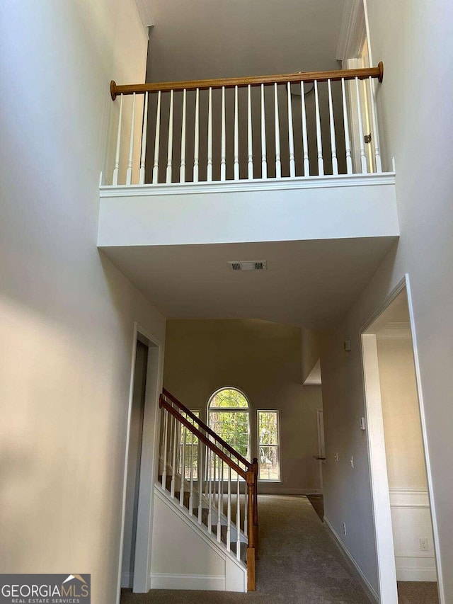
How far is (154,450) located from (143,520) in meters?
0.62

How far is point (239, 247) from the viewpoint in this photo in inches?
105

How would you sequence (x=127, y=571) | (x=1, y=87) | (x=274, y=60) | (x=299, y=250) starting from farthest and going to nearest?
1. (x=274, y=60)
2. (x=127, y=571)
3. (x=299, y=250)
4. (x=1, y=87)

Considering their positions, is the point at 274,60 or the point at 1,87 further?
the point at 274,60

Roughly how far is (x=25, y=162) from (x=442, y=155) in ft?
6.20

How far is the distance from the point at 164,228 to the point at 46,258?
86cm

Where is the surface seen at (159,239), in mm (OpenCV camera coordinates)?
(-433, -404, 2656)

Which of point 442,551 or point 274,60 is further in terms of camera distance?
point 274,60

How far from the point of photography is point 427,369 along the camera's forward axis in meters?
2.05

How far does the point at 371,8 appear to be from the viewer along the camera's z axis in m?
3.30

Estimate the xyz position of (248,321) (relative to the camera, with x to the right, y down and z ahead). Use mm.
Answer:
(557, 477, 10242)

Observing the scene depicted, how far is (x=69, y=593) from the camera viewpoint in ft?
7.23

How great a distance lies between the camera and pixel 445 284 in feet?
5.98

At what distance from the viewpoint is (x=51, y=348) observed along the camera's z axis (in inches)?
80.9

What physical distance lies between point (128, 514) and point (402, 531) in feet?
8.59

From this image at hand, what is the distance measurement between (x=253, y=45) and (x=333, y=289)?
314cm

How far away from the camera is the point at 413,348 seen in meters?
2.25

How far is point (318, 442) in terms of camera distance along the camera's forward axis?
31.1 ft

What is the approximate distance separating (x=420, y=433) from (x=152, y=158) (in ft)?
15.0

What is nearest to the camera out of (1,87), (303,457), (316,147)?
(1,87)

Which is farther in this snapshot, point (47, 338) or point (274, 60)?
point (274, 60)

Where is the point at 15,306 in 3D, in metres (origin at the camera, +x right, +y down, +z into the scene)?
(-0.90, 0.02, 1.75)

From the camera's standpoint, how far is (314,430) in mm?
9570
